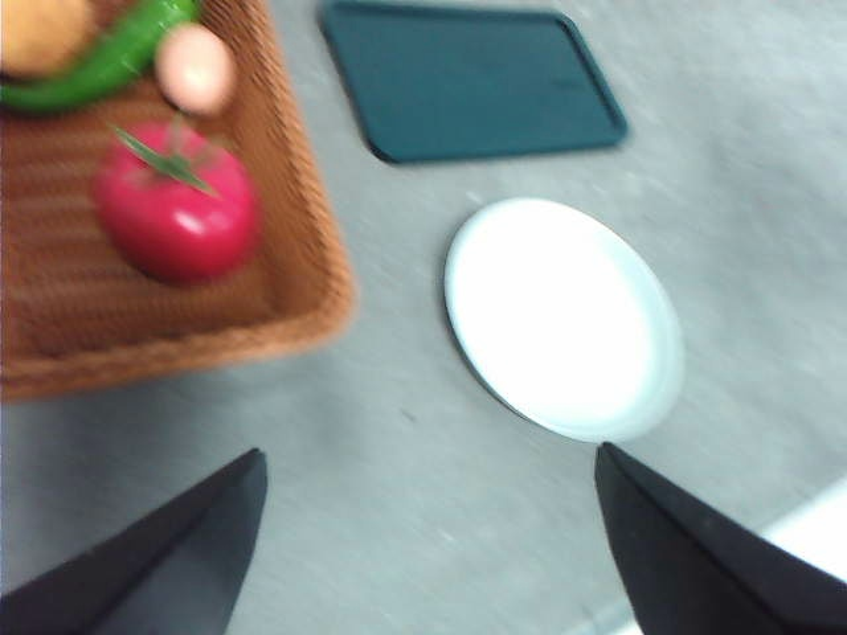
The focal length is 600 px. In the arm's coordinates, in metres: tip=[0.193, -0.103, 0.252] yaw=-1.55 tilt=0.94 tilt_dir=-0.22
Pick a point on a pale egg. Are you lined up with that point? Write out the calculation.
Pale egg: pixel (195, 65)
Where the gripper would land, going straight down: (297, 598)
Offset right in the picture ≈ -0.104 m
Offset up in the picture ≈ 0.289 m
Picture right, in the arm's axes = (cos(yaw), sin(yaw)) = (cos(-1.55), sin(-1.55)) = (0.021, -1.000)
Picture up, in the arm's axes = (-sin(yaw), cos(yaw)) = (1.000, 0.021)
Move = offset right × picture right + offset up × picture up = -0.104 × (0.021, -1.000) + 0.289 × (1.000, 0.021) = (0.287, 0.110) m
Target = tip + move = (0.193, -0.103) + (0.287, 0.110) = (0.480, 0.007) m
Length of the move = √(0.287² + 0.110²) = 0.307 m
Lined up (within 0.02 m)? 0.307 ≥ 0.02, so no
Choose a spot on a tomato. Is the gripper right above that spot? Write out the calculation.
Tomato: pixel (175, 199)
Where the gripper would land, going straight down: (297, 598)
Offset right in the picture ≈ -0.090 m
Offset up in the picture ≈ 0.167 m
Picture right, in the arm's axes = (cos(yaw), sin(yaw)) = (cos(-1.55), sin(-1.55)) = (0.021, -1.000)
Picture up, in the arm's axes = (-sin(yaw), cos(yaw)) = (1.000, 0.021)
Move = offset right × picture right + offset up × picture up = -0.090 × (0.021, -1.000) + 0.167 × (1.000, 0.021) = (0.165, 0.094) m
Target = tip + move = (0.193, -0.103) + (0.165, 0.094) = (0.358, -0.009) m
Length of the move = √(0.165² + 0.094²) = 0.190 m
Lined up (within 0.02 m)? 0.190 ≥ 0.02, so no
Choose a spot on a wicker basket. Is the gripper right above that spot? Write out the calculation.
Wicker basket: pixel (89, 323)
Where the gripper would land, going straight down: (297, 598)
Offset right in the picture ≈ -0.129 m
Offset up in the picture ≈ 0.131 m
Picture right, in the arm's axes = (cos(yaw), sin(yaw)) = (cos(-1.55), sin(-1.55)) = (0.021, -1.000)
Picture up, in the arm's axes = (-sin(yaw), cos(yaw)) = (1.000, 0.021)
Move = offset right × picture right + offset up × picture up = -0.129 × (0.021, -1.000) + 0.131 × (1.000, 0.021) = (0.128, 0.132) m
Target = tip + move = (0.193, -0.103) + (0.128, 0.132) = (0.321, 0.029) m
Length of the move = √(0.128² + 0.132²) = 0.184 m
Lined up (within 0.02 m)? 0.184 ≥ 0.02, so no
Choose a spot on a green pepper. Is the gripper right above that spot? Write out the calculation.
Green pepper: pixel (119, 58)
Where the gripper would land, going straight down: (297, 598)
Offset right in the picture ≈ -0.148 m
Offset up in the picture ≈ 0.290 m
Picture right, in the arm's axes = (cos(yaw), sin(yaw)) = (cos(-1.55), sin(-1.55)) = (0.021, -1.000)
Picture up, in the arm's axes = (-sin(yaw), cos(yaw)) = (1.000, 0.021)
Move = offset right × picture right + offset up × picture up = -0.148 × (0.021, -1.000) + 0.290 × (1.000, 0.021) = (0.287, 0.154) m
Target = tip + move = (0.193, -0.103) + (0.287, 0.154) = (0.480, 0.051) m
Length of the move = √(0.287² + 0.154²) = 0.326 m
Lined up (within 0.02 m)? 0.326 ≥ 0.02, so no
